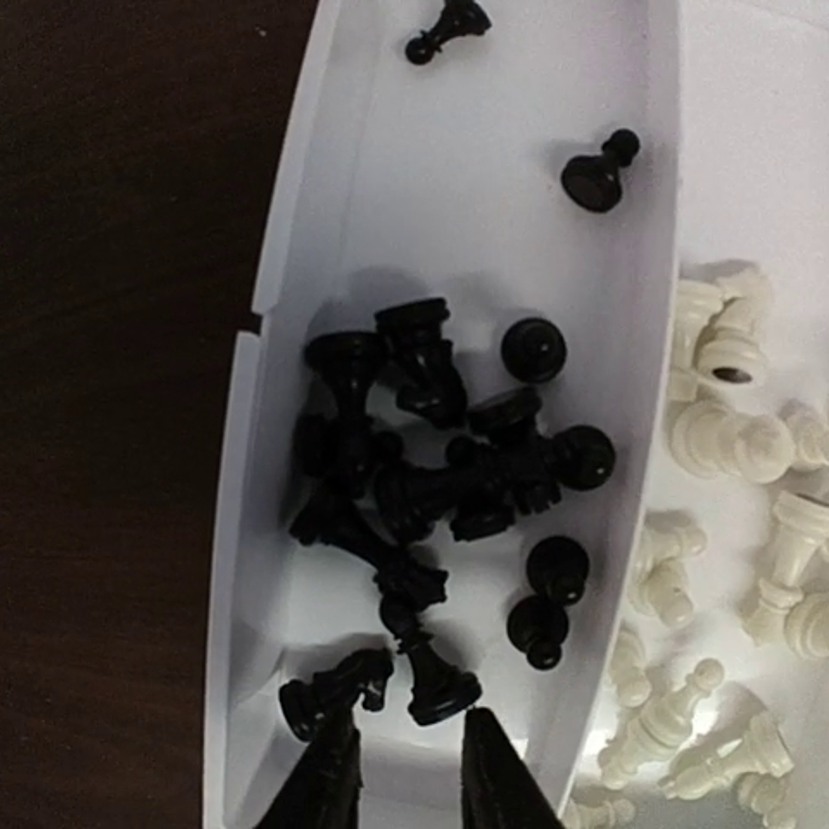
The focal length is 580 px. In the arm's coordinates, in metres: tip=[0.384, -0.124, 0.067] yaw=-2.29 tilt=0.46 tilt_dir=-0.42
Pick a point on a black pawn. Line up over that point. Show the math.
Black pawn: pixel (591, 177)
Where the gripper would land: (438, 646)
Gap right in the image ≈ 0.038 m
Gap up in the image ≈ 0.113 m
Image right, in the arm's axes = (cos(yaw), sin(yaw)) = (cos(-2.29), sin(-2.29)) = (-0.659, -0.752)
Image up, in the arm's axes = (-sin(yaw), cos(yaw)) = (0.752, -0.659)
Move = gap right × image right + gap up × image up = 0.038 × (-0.659, -0.752) + 0.113 × (0.752, -0.659) = (0.060, -0.103) m
Goal = tip + move = (0.384, -0.124) + (0.060, -0.103) = (0.444, -0.227) m
Length of the move = √(0.060² + (-0.103)²) = 0.119 m
Lined up to begin with (within 0.02 m)? 0.119 ≥ 0.02, so no
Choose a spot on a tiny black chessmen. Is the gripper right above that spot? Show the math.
Tiny black chessmen: pixel (334, 689)
Where the gripper would land: (438, 646)
Gap right in the image ≈ -0.026 m
Gap up in the image ≈ -0.013 m
Image right, in the arm's axes = (cos(yaw), sin(yaw)) = (cos(-2.29), sin(-2.29)) = (-0.659, -0.752)
Image up, in the arm's axes = (-sin(yaw), cos(yaw)) = (0.752, -0.659)
Move = gap right × image right + gap up × image up = -0.026 × (-0.659, -0.752) + (-0.013) × (0.752, -0.659) = (0.007, 0.028) m
Goal = tip + move = (0.384, -0.124) + (0.007, 0.028) = (0.391, -0.096) m
Length of the move = √(0.007² + 0.028²) = 0.029 m
Lined up (within 0.02 m)? 0.029 ≥ 0.02, so no
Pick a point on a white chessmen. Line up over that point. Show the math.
White chessmen: pixel (760, 752)
Where the gripper would land: (438, 646)
Gap right in the image ≈ 0.089 m
Gap up in the image ≈ -0.032 m
Image right, in the arm's axes = (cos(yaw), sin(yaw)) = (cos(-2.29), sin(-2.29)) = (-0.659, -0.752)
Image up, in the arm's axes = (-sin(yaw), cos(yaw)) = (0.752, -0.659)
Move = gap right × image right + gap up × image up = 0.089 × (-0.659, -0.752) + (-0.032) × (0.752, -0.659) = (-0.083, -0.046) m
Goal = tip + move = (0.384, -0.124) + (-0.083, -0.046) = (0.301, -0.170) m
Length of the move = √((-0.083)² + (-0.046)²) = 0.095 m
Lined up to begin with (within 0.02 m)? 0.095 ≥ 0.02, so no
